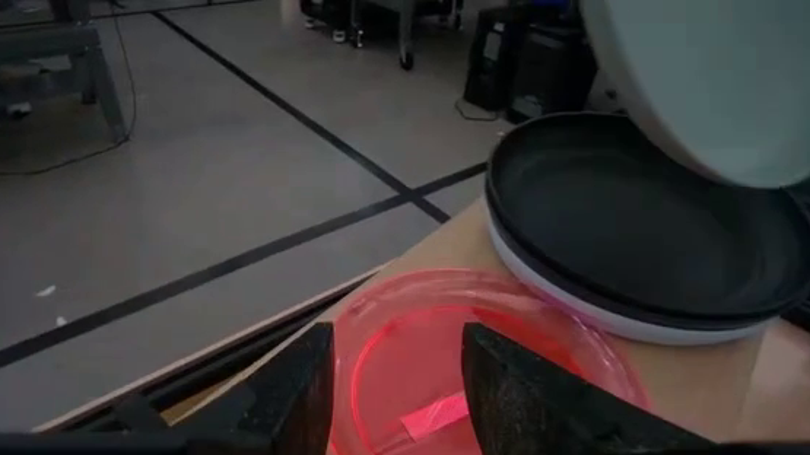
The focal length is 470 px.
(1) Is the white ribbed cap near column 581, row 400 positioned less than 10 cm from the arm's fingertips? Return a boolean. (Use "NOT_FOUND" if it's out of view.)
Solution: NOT_FOUND
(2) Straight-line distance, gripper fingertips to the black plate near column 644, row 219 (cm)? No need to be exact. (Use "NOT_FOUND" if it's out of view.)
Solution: About 27 cm
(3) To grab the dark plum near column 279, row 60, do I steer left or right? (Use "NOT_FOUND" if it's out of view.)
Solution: NOT_FOUND
